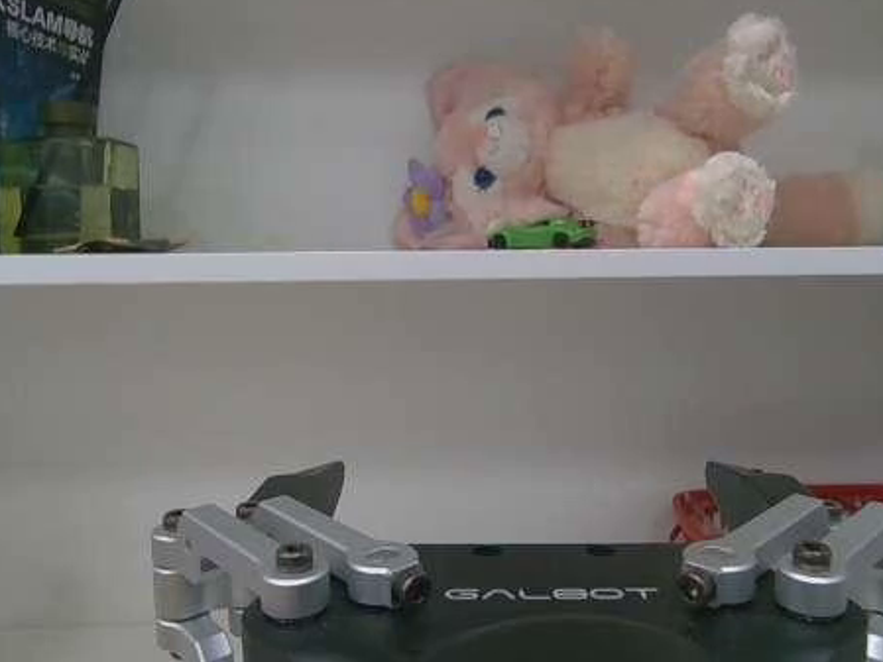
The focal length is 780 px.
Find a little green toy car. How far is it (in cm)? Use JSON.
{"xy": [545, 232], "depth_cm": 55.6}
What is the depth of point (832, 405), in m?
0.76
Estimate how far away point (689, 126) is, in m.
0.60
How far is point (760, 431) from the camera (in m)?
0.75
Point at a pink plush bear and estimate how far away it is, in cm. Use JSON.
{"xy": [610, 150], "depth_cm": 60.7}
